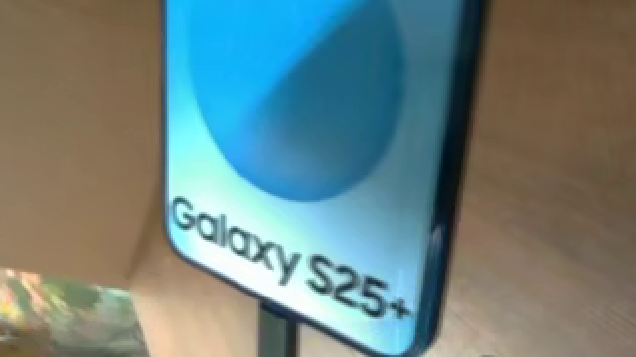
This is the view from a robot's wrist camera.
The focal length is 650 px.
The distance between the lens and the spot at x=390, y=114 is 12.1 centimetres.
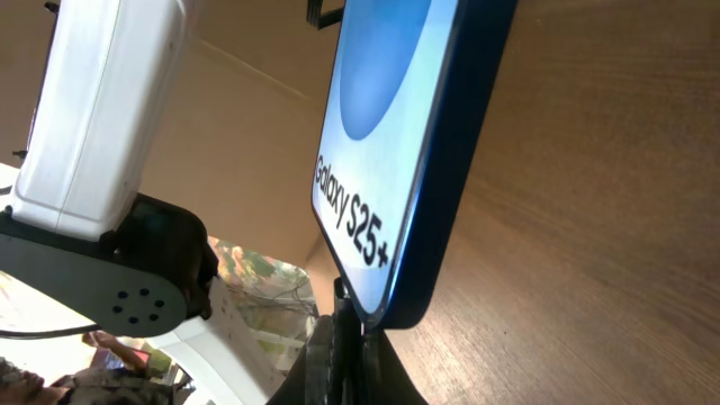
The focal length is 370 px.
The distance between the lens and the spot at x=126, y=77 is 20.0 centimetres.
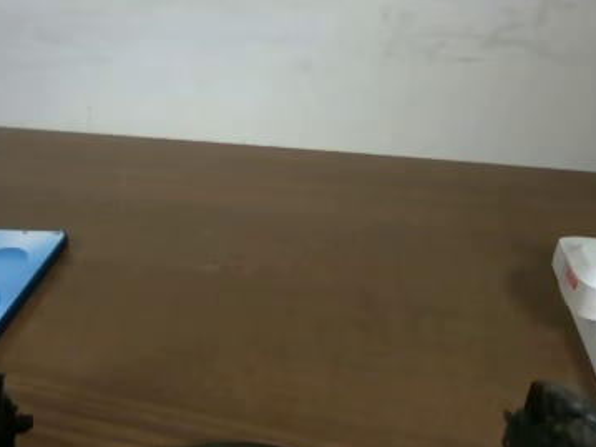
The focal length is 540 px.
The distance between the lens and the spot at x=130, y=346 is 35.0 centimetres.
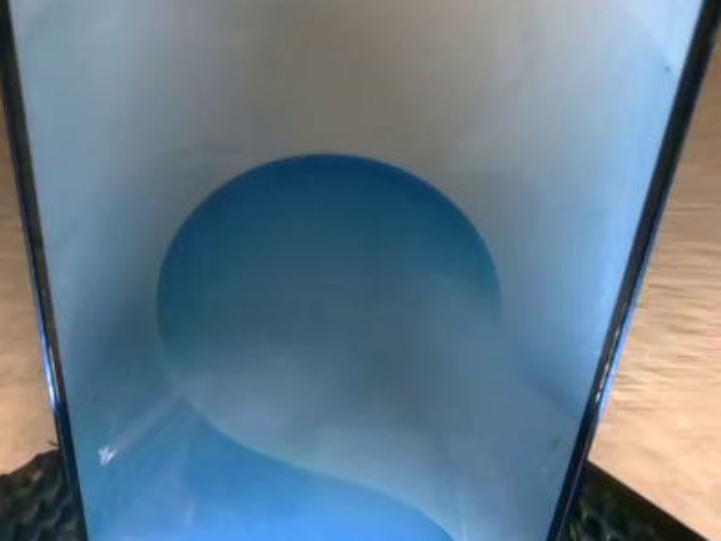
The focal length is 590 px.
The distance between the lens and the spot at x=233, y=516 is 8.5 centimetres.
